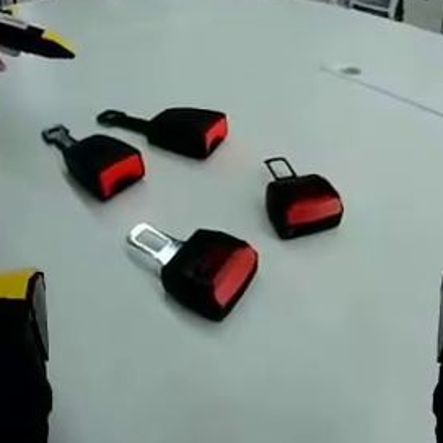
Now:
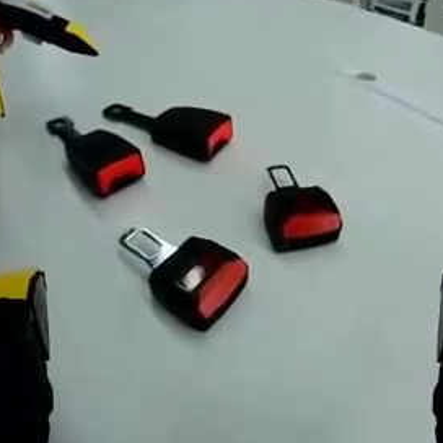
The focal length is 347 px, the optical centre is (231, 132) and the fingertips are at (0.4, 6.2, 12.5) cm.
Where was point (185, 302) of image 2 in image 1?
[198, 292]
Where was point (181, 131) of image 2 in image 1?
[177, 130]
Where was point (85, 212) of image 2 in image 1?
[88, 215]
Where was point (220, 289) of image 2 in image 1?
[233, 276]
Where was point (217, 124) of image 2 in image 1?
[212, 122]
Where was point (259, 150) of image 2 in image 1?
[254, 145]
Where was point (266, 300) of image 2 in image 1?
[274, 288]
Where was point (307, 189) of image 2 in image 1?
[305, 178]
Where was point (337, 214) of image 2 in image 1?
[338, 198]
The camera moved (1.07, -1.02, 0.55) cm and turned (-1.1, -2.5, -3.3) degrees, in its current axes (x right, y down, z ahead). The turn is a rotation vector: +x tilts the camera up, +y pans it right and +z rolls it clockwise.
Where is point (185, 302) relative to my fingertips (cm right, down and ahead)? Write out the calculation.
In image 1: (198, 292)
Lens distortion: large, but it mostly cancels out here
With the camera's turn undone = (198, 292) rotated by (1.1, 2.5, 3.3) degrees = (205, 282)
Parallax in x = 205 - 185 = 20 px
Pixels from centre = 205 - 231 = -26 px
Depth = (focal length * move right - pixels from centre * move ahead) / parallax = (347 * 1.07 - (-26) * 0.55) / 20 = (371.29 - (-14.3)) / 20 = 385.59 / 20 = 19.3 cm
Right of the camera ≈ -2.8 cm
Down from the camera ≈ 10.5 cm
From the fingertips = (right, down, depth) - fingertips = (-2.8, 10.5, 19.3) - (0.4, 6.2, 12.5) = (-3.2, 4.3, 6.8) cm
Would the fingertips close on that exact spot? no
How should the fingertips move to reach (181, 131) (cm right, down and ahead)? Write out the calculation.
In image 1: (177, 130)
Lens distortion: small
With the camera's turn undone = (177, 130) rotated by (1.1, 2.5, 3.3) degrees = (193, 121)
Parallax in x = 193 - 181 = 12 px
Pixels from centre = 193 - 231 = -38 px
Depth = (focal length * move right - pixels from centre * move ahead) / parallax = (347 * 1.07 - (-38) * 0.55) / 12 = (371.29 - (-20.9)) / 12 = 392.19 / 12 = 32.7 cm
Right of the camera = (x - centre x) * depth / focal length = (181 - 231) * 32.7 / 347 = -4.7 cm
Down from the camera = (y - centre y) * depth / focal length = (131 - 132) * 32.7 / 347 = -0.1 cm
From the fingertips = (right, down, depth) - fingertips = (-4.7, -0.1, 32.7) - (0.4, 6.2, 12.5) = (-5.1, -6.3, 20.2) cm
Would the fingertips close on that exact spot? no
